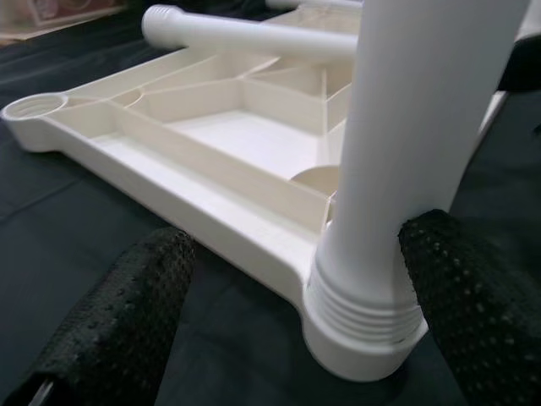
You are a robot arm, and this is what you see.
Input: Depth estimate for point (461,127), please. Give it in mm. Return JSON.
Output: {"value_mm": 85}
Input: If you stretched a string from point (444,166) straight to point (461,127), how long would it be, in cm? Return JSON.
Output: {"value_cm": 1.1}
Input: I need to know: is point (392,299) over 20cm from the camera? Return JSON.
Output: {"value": false}
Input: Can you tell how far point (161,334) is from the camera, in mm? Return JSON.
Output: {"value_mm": 73}
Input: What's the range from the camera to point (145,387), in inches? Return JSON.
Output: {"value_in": 2.6}
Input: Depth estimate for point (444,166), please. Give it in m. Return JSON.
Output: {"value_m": 0.090}
